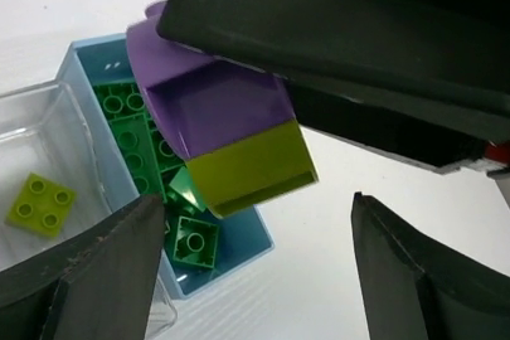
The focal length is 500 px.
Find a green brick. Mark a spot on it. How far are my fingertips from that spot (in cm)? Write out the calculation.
Where the fingertips would meet: at (255, 205), depth ~ 14.9 cm
Green brick: at (42, 205), depth ~ 30.6 cm
Ahead = object depth - fingertip depth = 30.6 - 14.9 = 15.7 cm
Right of the fingertips ~ -14.0 cm
Down from the fingertips ~ 2.0 cm
Distance = sqrt(ahead**2 + right**2 + down**2) = sqrt(15.7**2 + (-14.0)**2 + 2.0**2) = 21.1 cm
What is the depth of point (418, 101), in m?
0.09
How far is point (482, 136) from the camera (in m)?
0.10
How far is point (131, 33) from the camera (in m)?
0.12
